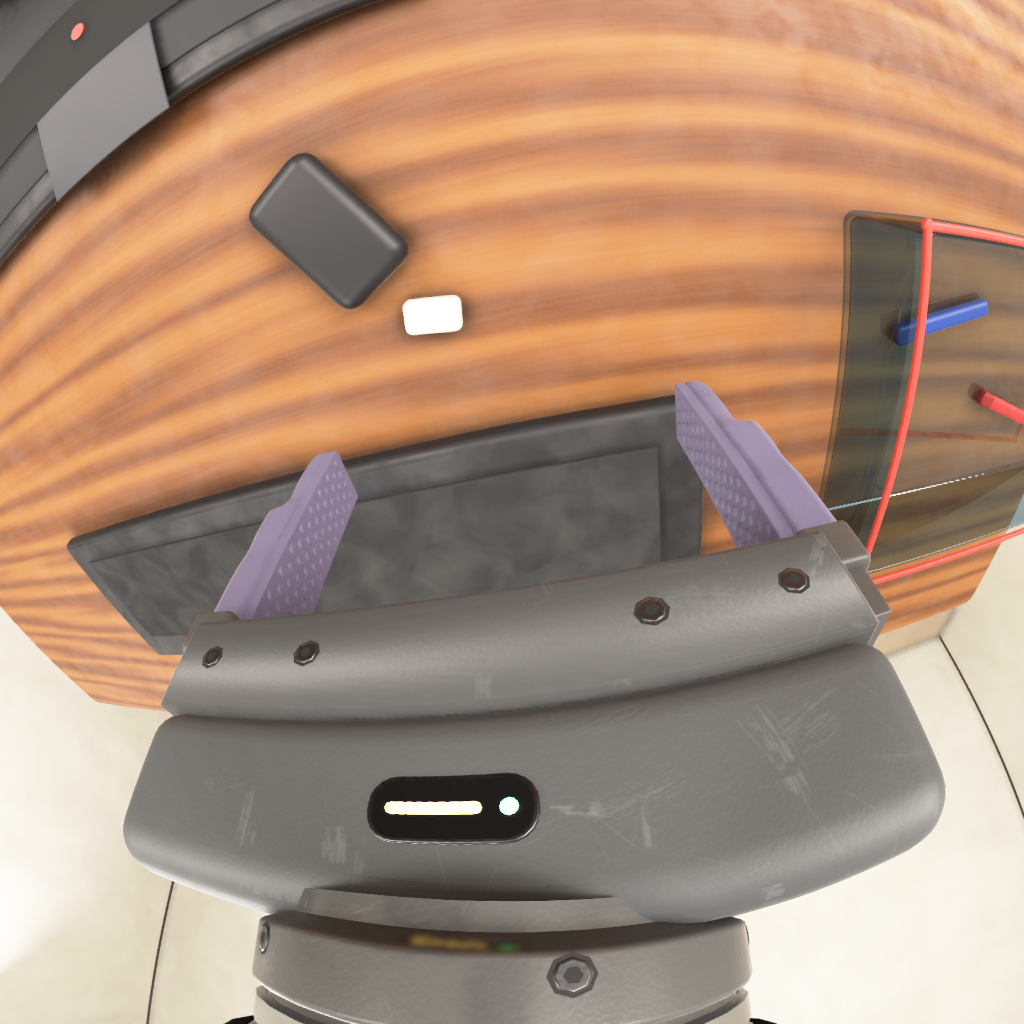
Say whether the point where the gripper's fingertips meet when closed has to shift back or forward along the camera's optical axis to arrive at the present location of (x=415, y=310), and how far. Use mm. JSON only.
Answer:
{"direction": "forward", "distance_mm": 130}

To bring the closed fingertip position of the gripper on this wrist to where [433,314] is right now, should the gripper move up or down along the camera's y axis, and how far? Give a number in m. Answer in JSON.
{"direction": "up", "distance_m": 0.103}

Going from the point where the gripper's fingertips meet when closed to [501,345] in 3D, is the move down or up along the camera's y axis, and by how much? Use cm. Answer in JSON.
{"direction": "up", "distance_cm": 9.1}

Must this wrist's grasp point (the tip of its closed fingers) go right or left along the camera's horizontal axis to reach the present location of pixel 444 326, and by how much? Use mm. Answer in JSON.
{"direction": "left", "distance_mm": 41}

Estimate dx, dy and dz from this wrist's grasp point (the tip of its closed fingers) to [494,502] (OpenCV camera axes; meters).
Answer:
(-0.011, 0.016, 0.210)

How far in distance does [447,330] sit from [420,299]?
0.027 m

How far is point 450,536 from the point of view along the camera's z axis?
0.383 m

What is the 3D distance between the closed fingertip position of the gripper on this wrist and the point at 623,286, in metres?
0.197

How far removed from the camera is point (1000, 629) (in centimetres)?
136.2

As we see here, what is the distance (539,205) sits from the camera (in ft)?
0.824

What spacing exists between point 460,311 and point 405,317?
1.41 inches

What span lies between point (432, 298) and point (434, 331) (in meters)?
0.022

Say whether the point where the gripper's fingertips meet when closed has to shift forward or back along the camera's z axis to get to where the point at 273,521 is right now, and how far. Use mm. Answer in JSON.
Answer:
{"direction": "back", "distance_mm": 28}

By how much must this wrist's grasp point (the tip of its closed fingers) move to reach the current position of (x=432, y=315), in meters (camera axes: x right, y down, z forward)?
(-0.049, -0.103, 0.132)

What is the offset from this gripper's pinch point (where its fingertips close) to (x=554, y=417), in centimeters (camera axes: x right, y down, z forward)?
(3.2, -4.5, 18.3)

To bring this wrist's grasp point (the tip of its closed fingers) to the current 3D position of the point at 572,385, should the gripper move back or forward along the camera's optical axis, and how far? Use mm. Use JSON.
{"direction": "forward", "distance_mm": 178}

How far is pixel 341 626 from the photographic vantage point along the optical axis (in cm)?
6.9

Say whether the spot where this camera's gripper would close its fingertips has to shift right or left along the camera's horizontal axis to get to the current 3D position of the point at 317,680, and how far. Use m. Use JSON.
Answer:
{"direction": "left", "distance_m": 0.025}

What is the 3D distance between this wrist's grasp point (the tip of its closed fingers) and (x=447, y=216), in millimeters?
196

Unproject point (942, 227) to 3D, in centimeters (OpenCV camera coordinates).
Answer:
(23.7, -15.7, 15.1)
